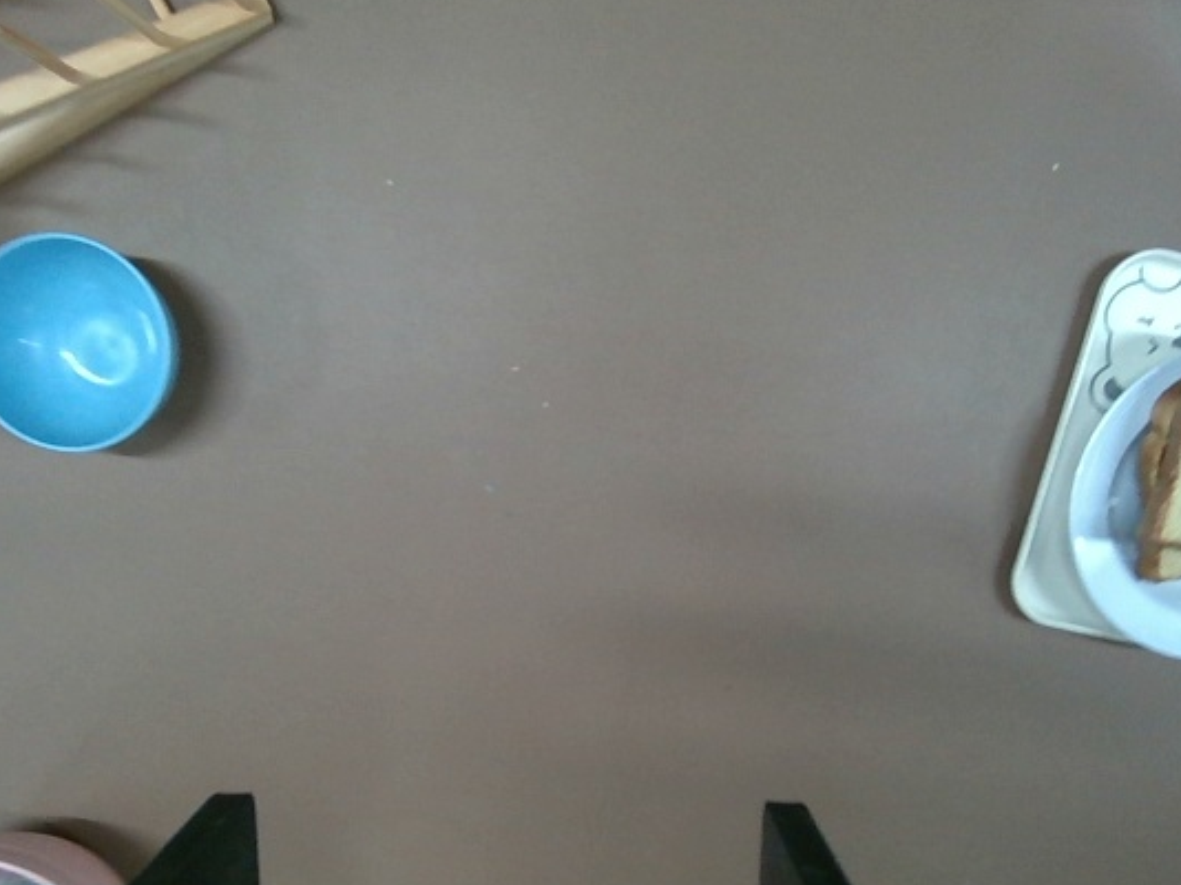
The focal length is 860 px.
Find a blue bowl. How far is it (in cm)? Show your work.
Position in the image: (63, 341)
Opposite edges: (65, 235), (65, 450)
Size in the image = 450 - 235 = 215 px
Actual size ~ 13.7 cm
Distance from the camera = focal length * actual size / size in the image = 860 * 13.7 / 215 = 54.8 cm
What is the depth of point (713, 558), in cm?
61.7
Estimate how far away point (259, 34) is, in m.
0.562
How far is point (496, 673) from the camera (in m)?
0.629
